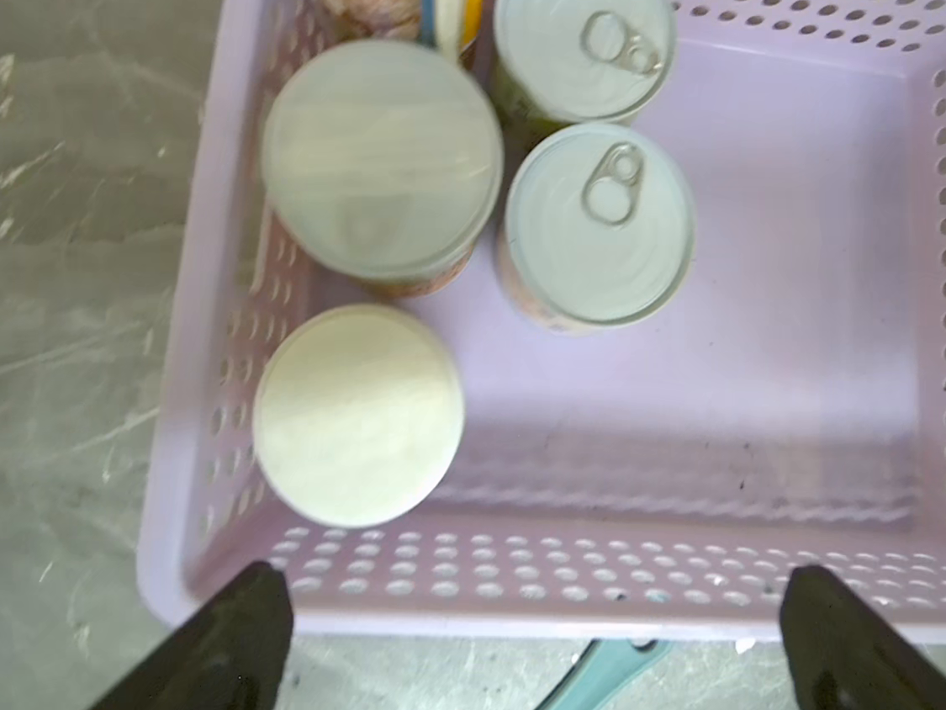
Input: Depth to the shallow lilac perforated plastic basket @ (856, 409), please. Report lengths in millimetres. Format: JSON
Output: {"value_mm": 287}
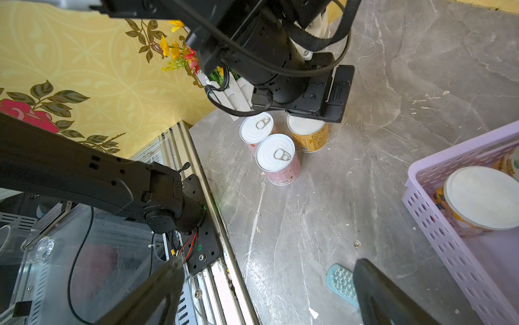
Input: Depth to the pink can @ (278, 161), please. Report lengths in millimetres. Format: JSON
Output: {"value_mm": 322}
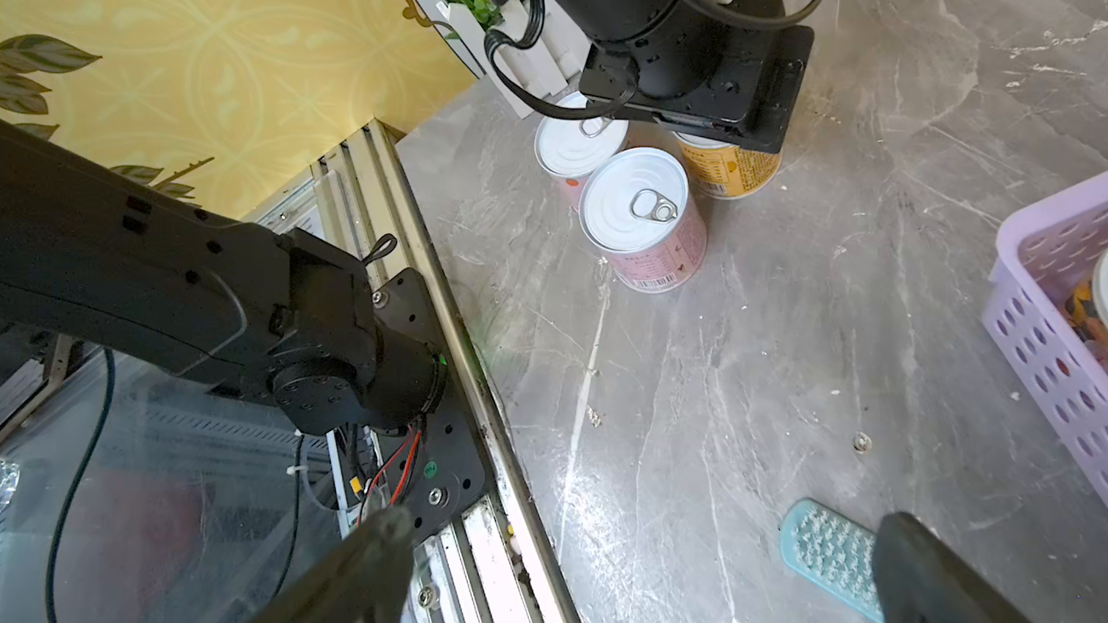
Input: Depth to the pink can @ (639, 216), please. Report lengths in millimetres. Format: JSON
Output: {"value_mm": 318}
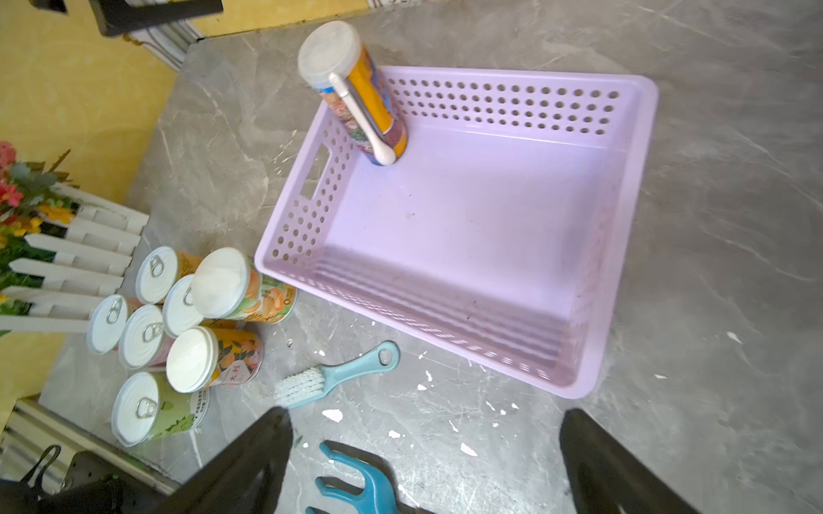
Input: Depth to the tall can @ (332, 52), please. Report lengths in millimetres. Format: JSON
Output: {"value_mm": 275}
